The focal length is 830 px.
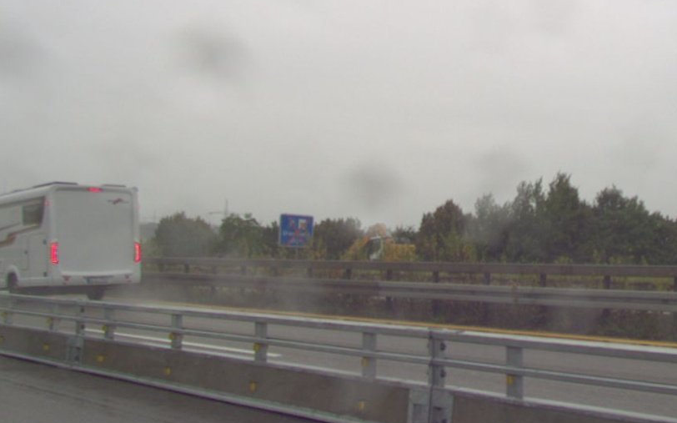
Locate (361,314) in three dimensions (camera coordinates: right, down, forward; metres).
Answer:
(0.52, 2.13, 17.74)

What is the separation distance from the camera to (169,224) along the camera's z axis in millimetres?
20906

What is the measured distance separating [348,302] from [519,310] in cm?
459

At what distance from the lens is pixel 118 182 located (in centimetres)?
2008

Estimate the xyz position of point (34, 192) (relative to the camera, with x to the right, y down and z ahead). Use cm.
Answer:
(-736, -44, 2178)

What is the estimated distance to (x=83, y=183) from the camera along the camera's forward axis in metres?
19.5

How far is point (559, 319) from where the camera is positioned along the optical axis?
14.3 meters

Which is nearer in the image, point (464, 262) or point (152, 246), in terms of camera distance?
point (464, 262)

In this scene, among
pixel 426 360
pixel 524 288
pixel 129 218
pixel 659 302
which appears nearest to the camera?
pixel 426 360

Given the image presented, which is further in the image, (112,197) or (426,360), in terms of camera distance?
(112,197)

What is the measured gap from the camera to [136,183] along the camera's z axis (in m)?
20.4

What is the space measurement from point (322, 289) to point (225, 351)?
23.0 feet

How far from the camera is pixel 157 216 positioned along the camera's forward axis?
20.7 m

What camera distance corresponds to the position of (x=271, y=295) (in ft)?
70.1

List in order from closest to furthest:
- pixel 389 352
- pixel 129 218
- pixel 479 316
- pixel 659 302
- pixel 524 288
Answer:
pixel 389 352, pixel 659 302, pixel 524 288, pixel 479 316, pixel 129 218

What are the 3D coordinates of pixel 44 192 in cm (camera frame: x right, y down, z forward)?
(-689, -43, 2104)

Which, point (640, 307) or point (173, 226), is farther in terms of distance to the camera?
point (173, 226)

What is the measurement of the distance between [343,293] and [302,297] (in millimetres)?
2212

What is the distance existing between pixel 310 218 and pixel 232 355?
141 feet

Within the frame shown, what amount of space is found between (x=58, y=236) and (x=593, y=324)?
41.8ft

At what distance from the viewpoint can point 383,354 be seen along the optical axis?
11.2 meters

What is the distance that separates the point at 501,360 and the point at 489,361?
0.20 meters

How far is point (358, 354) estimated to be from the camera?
1140 cm
